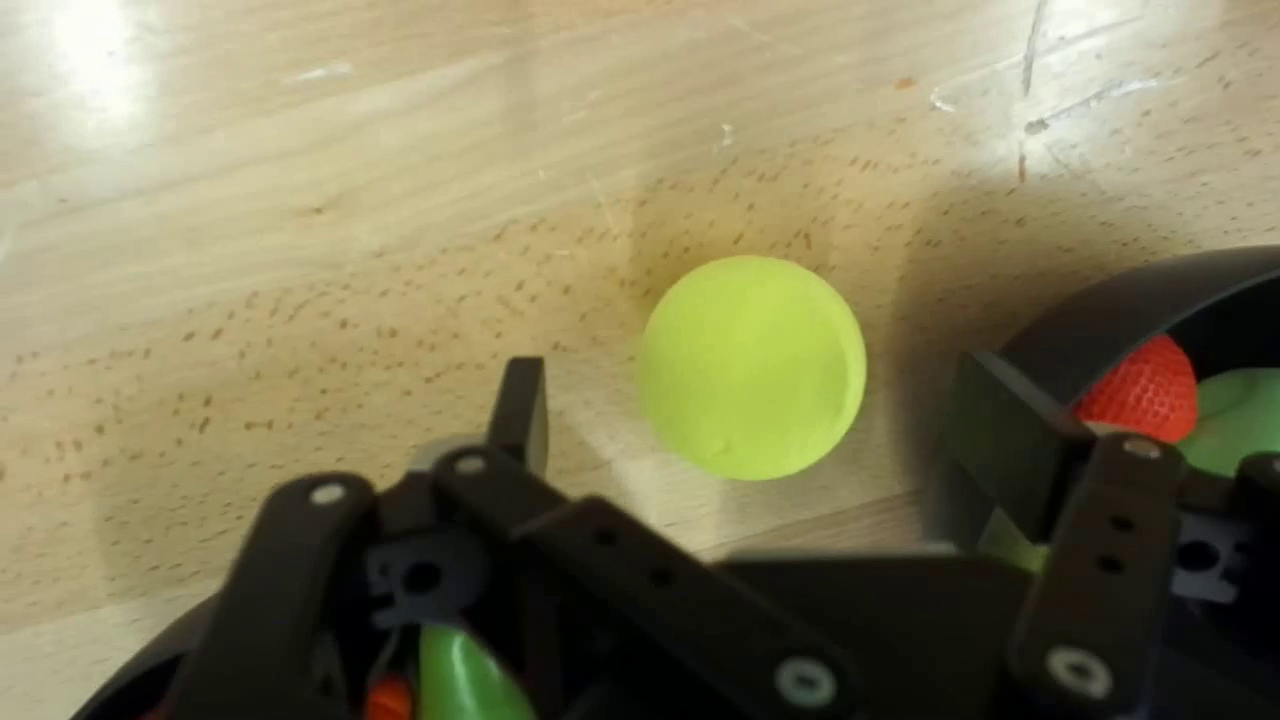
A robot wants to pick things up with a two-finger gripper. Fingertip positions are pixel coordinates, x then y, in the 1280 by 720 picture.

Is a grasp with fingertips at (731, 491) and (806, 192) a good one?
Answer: Yes

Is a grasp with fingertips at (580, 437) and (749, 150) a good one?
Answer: No

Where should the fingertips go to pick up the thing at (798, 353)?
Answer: [[616, 429], [870, 269]]

